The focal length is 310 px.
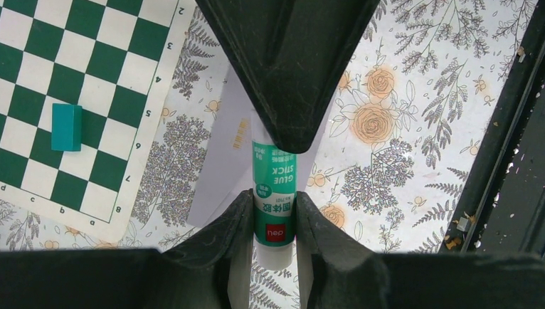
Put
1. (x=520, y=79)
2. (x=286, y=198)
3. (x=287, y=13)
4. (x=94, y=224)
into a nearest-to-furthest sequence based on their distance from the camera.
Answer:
1. (x=287, y=13)
2. (x=286, y=198)
3. (x=520, y=79)
4. (x=94, y=224)

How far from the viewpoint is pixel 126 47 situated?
1.071 ft

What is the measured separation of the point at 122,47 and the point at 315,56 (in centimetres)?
29.9

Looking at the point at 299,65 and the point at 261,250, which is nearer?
the point at 299,65

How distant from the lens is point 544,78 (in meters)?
0.287

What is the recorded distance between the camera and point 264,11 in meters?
0.092

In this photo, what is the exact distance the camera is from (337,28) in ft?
0.304

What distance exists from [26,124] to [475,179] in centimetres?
48.6

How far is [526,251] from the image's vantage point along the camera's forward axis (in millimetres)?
297

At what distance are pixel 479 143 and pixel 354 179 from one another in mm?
128

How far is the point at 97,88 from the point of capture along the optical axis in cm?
33.3

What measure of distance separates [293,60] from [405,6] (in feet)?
0.855

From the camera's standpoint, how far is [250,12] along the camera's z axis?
0.093 m

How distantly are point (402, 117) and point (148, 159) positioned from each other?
26.9cm

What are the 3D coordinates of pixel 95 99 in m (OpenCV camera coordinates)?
(-0.191, -0.059, 0.333)

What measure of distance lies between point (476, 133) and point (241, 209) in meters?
0.285

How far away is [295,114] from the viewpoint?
10.6 centimetres

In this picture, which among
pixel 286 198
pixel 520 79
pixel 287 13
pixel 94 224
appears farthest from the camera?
pixel 94 224

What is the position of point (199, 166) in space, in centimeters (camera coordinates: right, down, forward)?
(-7.7, 1.3, 32.7)

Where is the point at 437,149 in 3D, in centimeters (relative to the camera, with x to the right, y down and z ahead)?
(16.5, -0.5, 30.2)

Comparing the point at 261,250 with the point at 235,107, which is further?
the point at 235,107

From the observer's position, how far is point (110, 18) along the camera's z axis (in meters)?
0.326

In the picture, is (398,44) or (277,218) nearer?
(277,218)
